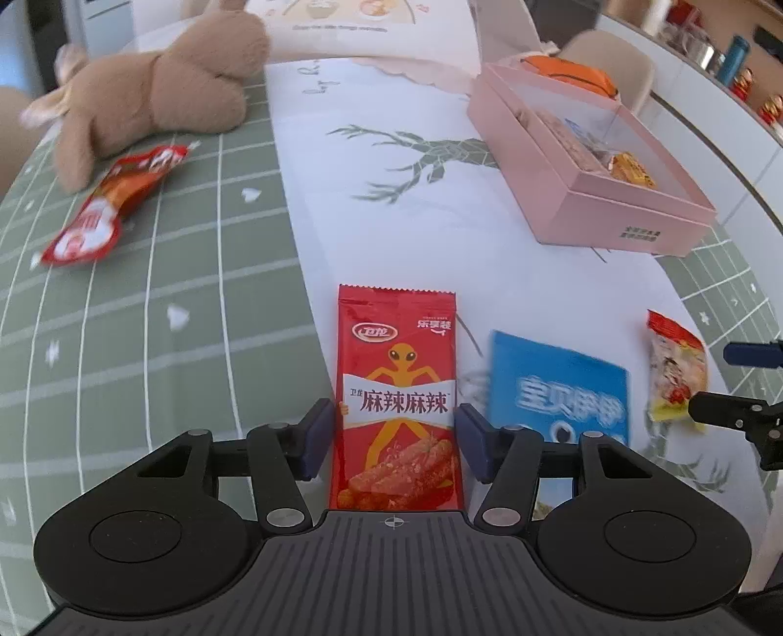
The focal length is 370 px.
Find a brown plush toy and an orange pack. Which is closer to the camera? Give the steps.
Brown plush toy: pixel (115, 100), depth ≈ 20.5 cm
Orange pack: pixel (395, 449), depth ≈ 14.4 cm
Compare the depths: 14.4 < 20.5
Answer: orange pack
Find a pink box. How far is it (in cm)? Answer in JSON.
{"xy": [569, 206], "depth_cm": 22.2}
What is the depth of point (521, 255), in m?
0.24
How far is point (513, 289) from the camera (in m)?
0.23
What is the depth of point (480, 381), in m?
0.19
